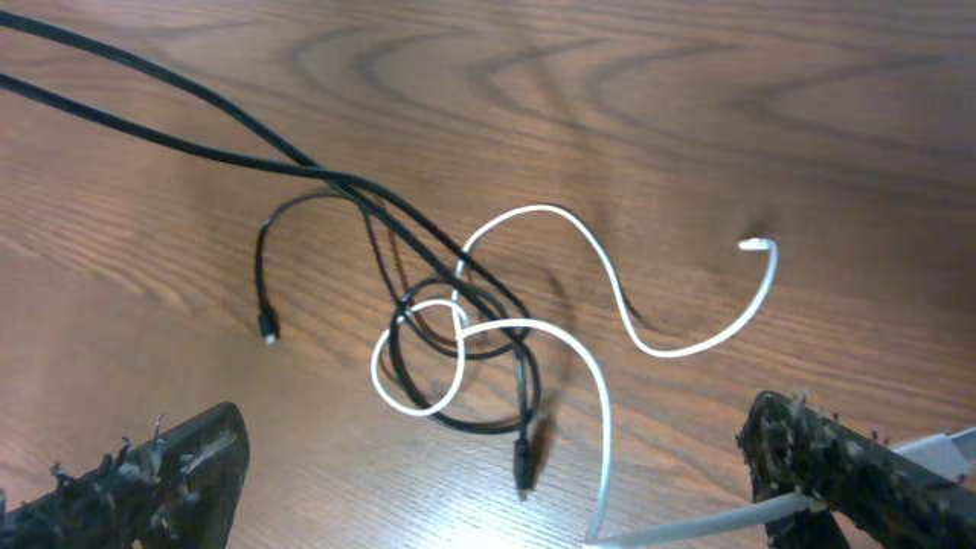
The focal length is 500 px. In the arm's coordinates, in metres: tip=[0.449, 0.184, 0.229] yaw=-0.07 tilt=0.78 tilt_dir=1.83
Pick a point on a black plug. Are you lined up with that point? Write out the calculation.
Black plug: at (523, 450)
Spot straight below the gripper: (597, 433)
Offset right in the image ≈ -0.047 m
Offset up in the image ≈ -0.011 m
Image right, in the arm's axes = (cos(yaw), sin(yaw)) = (cos(-0.07), sin(-0.07)) = (0.998, -0.070)
Image up, in the arm's axes = (-sin(yaw), cos(yaw)) = (0.070, 0.998)
Move = offset right * image right + offset up * image up = -0.047 * (0.998, -0.070) + (-0.011) * (0.070, 0.998) = (-0.048, -0.008) m
New position = tip + move = (0.449, 0.184) + (-0.048, -0.008) = (0.401, 0.176) m
Distance to move = sqrt((-0.048)^2 + (-0.008)^2) = 0.049 m
Lined up (within 0.02 m)? 0.049 >= 0.02, so no
